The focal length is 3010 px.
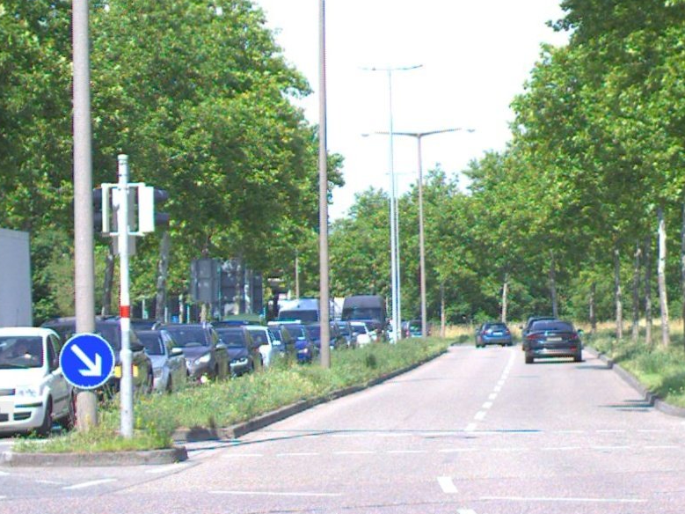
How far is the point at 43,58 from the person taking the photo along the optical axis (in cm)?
6601

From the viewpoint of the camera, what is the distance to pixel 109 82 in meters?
68.3

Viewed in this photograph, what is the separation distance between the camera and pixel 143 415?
38889 millimetres

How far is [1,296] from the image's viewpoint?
51.9 meters
